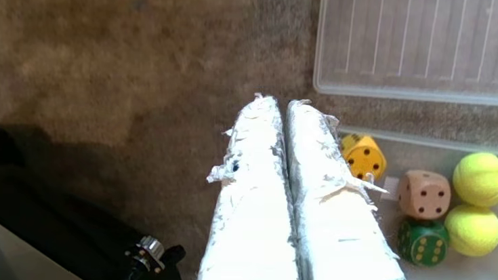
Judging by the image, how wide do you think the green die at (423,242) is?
61 mm.

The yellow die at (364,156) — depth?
514 mm.

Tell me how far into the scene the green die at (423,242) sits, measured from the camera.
545 mm.

